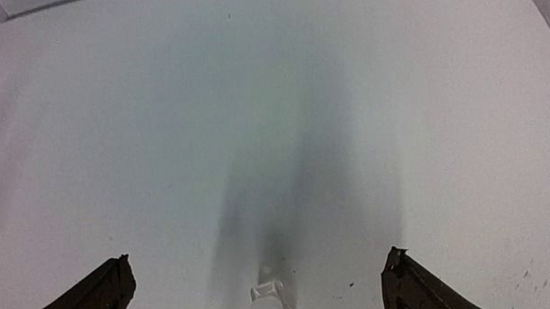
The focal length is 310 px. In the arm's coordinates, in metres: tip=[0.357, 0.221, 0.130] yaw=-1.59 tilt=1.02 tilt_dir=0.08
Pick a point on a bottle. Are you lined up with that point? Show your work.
Bottle: at (271, 307)
Going straight down, the gripper lands at: (290, 282)
Offset right in the picture ≈ -0.014 m
Offset up in the picture ≈ -0.020 m
Picture right, in the arm's axes = (cos(yaw), sin(yaw)) = (cos(-1.59), sin(-1.59)) = (-0.019, -1.000)
Picture up, in the arm's axes = (-sin(yaw), cos(yaw)) = (1.000, -0.019)
Move = offset right × picture right + offset up × picture up = -0.014 × (-0.019, -1.000) + (-0.020) × (1.000, -0.019) = (-0.020, 0.014) m
New position = tip + move = (0.357, 0.221) + (-0.020, 0.014) = (0.337, 0.235) m
Length of the move = √((-0.020)² + 0.014²) = 0.024 m
Lined up (within 0.02 m)? 0.024 ≥ 0.02, so no
